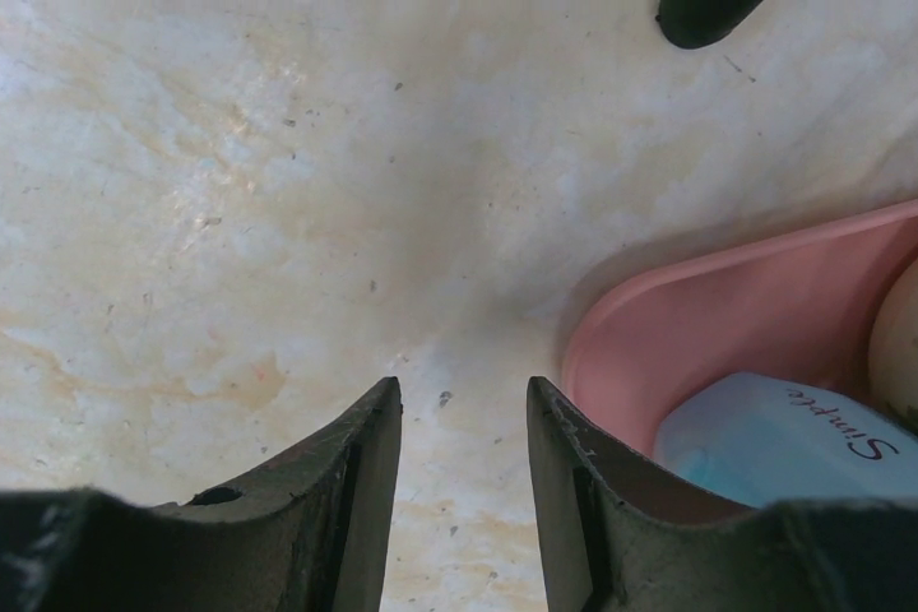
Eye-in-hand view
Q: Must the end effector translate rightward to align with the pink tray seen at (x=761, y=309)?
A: Yes.
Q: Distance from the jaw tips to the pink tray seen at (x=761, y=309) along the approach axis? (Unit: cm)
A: It's 3.6 cm.
